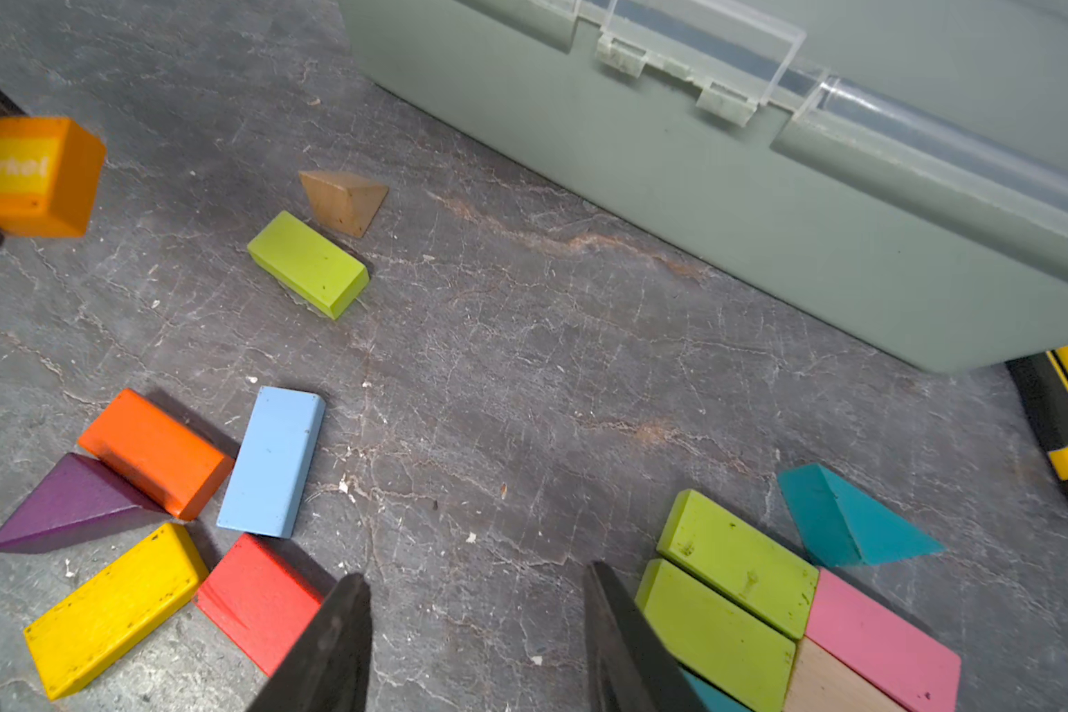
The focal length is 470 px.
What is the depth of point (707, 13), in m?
0.175
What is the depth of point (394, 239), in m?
0.276
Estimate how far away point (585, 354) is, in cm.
25.4
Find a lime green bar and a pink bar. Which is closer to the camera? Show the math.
Lime green bar: at (311, 265), depth ≈ 24.8 cm
Pink bar: at (897, 658), depth ≈ 19.1 cm
Compare the depths: 19.1 < 24.8
Closer: pink bar
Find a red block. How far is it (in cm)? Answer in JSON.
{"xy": [260, 603], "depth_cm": 18.8}
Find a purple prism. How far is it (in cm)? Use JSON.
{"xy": [85, 505], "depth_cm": 18.6}
